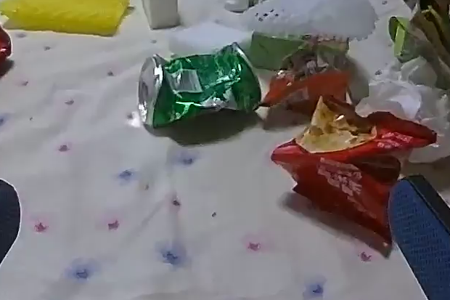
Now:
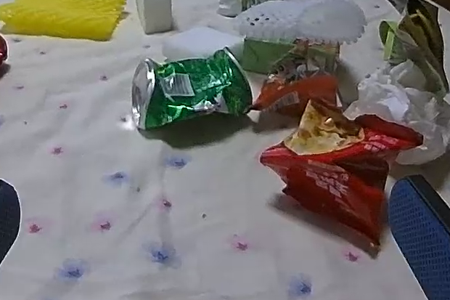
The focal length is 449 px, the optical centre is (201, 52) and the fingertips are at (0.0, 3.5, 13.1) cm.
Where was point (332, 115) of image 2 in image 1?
[344, 112]
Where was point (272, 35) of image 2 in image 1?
[281, 31]
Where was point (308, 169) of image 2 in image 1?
[320, 167]
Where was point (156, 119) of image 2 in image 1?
[164, 116]
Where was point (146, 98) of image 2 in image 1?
[154, 94]
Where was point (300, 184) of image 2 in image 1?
[311, 183]
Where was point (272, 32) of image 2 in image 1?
[282, 28]
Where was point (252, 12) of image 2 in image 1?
[260, 8]
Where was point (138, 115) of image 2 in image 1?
[146, 111]
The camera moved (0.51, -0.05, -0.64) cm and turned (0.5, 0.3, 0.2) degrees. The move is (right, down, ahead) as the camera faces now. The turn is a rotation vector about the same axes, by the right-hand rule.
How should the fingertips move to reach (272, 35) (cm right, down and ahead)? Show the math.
Match in image 1: (281, 31)
Lens distortion: small
With the camera's turn undone = (281, 31) rotated by (-0.5, -0.3, -0.2) degrees = (278, 35)
Parallax in x = 278 − 272 = 6 px, too small to triangulate
Depth ≈ 34.9 cm
Right of the camera = (x − centre x) × depth / focal length = (272 − 201) × 34.9 / 449 = 5.5 cm
Down from the camera = (y − centre y) × depth / focal length = (35 − 52) × 34.9 / 449 = -1.3 cm
Offset = (right, down, depth) − fingertips = (5.5, -1.3, 34.9) − (0.0, 3.5, 13.1) = (5.5, -4.8, 21.8) cm
If I closed now, would that point be between the fingertips? no
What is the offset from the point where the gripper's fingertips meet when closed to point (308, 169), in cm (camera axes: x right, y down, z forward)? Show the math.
Match in image 1: (320, 167)
Lens distortion: too large to triangulate
Depth ≈ 23.2 cm
Right of the camera ≈ 5.8 cm
Down from the camera ≈ 6.3 cm
Offset = (right, down, depth) − fingertips = (5.8, 6.3, 23.2) − (0.0, 3.5, 13.1) = (5.8, 2.8, 10.1) cm
If I closed now, would that point be between the fingertips? no
